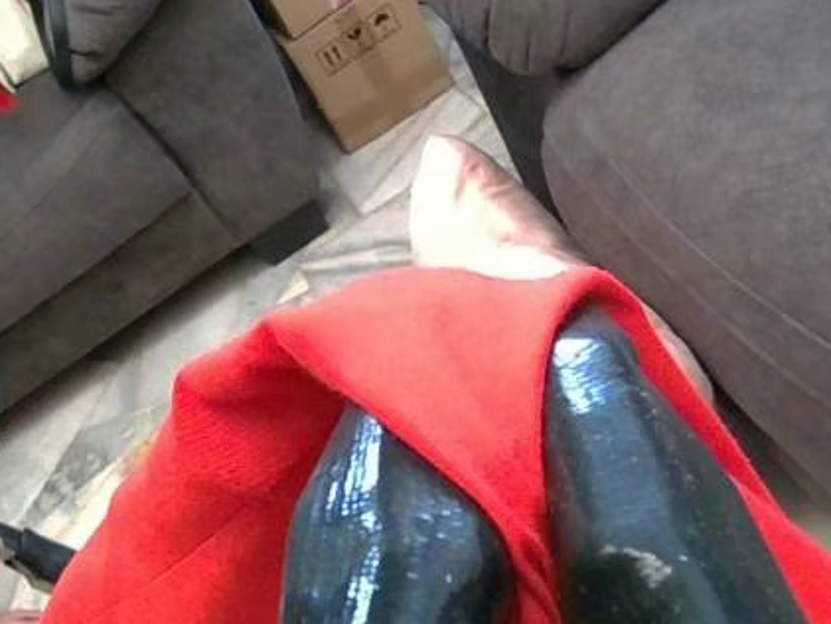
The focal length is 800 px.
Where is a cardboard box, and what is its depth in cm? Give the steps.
Location: (370, 62)
Edge pixels: (313, 94), (427, 29)
Apparent size = √((427 − 313)² + (94 − 29)²) = 131 px
Physical size ≈ 23.0 cm
Depth = focal length × physical size ÷ apparent size = 800 × 23.0 ÷ 131 = 140.5 cm
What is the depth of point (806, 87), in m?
0.47
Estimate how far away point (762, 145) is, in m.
0.47
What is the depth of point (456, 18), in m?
0.62
